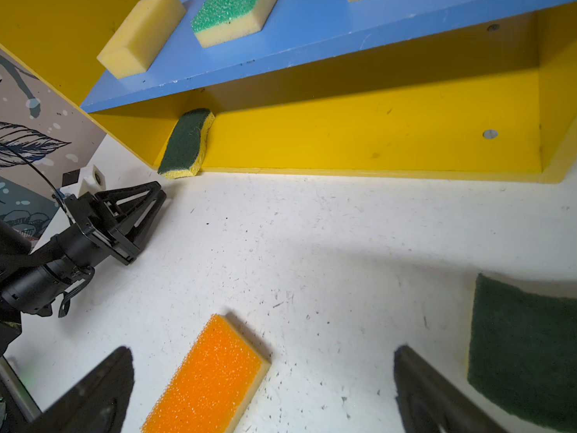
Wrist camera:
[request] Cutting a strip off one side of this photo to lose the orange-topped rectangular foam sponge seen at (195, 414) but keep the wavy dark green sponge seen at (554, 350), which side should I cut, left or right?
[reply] left
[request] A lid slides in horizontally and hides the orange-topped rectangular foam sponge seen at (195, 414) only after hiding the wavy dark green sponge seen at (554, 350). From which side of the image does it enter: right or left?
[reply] right
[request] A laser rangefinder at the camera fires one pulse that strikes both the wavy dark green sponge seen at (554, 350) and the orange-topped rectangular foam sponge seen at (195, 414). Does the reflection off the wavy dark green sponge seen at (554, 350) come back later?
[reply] no
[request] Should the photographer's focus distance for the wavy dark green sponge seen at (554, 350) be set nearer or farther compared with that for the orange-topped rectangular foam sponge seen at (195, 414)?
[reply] nearer
